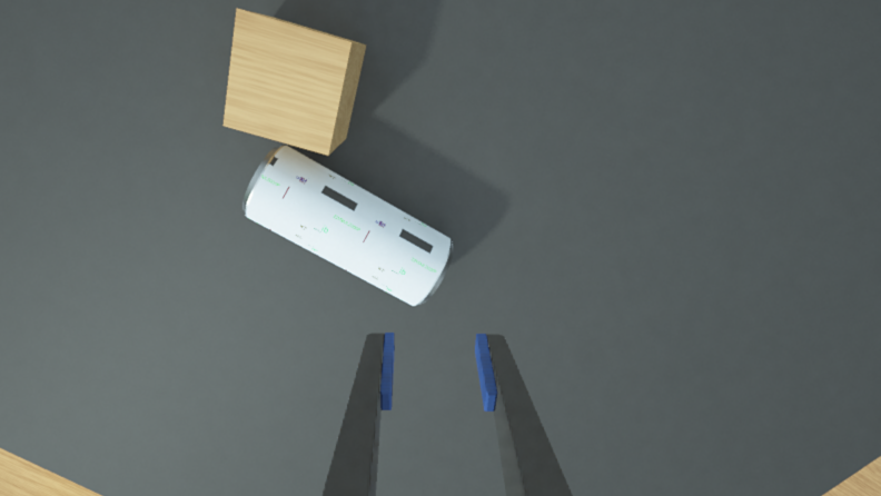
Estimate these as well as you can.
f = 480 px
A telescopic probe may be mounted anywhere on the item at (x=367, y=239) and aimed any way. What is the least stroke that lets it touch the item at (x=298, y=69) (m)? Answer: 0.010
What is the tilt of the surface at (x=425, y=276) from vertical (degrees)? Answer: 78
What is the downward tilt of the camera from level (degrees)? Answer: 69
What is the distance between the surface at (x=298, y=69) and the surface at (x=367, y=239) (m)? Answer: 0.104
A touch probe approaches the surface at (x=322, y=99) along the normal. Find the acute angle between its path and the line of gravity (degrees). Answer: 0
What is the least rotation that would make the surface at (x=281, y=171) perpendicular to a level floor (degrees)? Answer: 47
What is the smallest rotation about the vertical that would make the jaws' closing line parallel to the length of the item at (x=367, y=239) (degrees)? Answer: 30
